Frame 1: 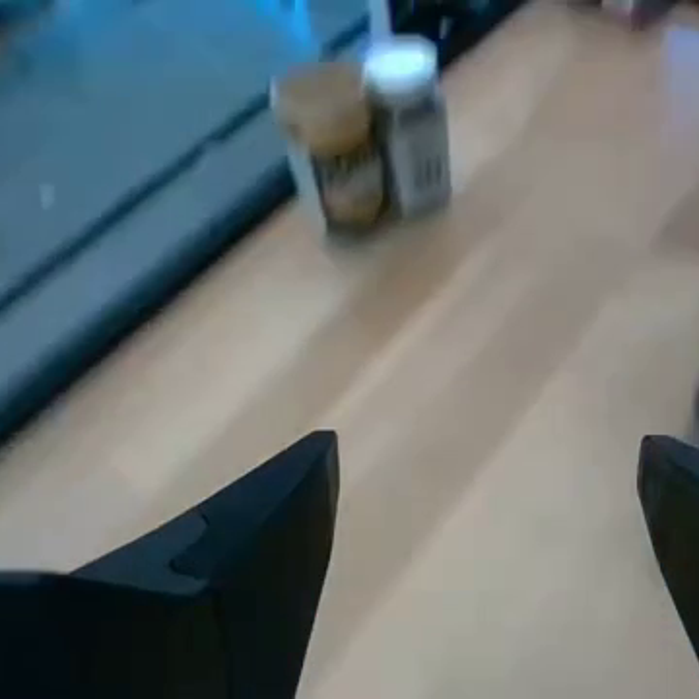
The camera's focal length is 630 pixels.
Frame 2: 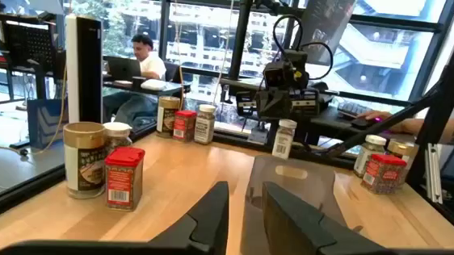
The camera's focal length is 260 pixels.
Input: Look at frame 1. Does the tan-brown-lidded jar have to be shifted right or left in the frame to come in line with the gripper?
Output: right
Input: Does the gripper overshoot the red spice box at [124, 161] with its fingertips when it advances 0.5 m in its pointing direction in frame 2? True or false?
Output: True
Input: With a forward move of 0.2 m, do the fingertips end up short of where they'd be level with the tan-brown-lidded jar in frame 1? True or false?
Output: True
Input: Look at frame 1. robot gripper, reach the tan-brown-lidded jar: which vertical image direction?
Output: up
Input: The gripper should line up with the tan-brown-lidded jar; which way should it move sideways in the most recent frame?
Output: left
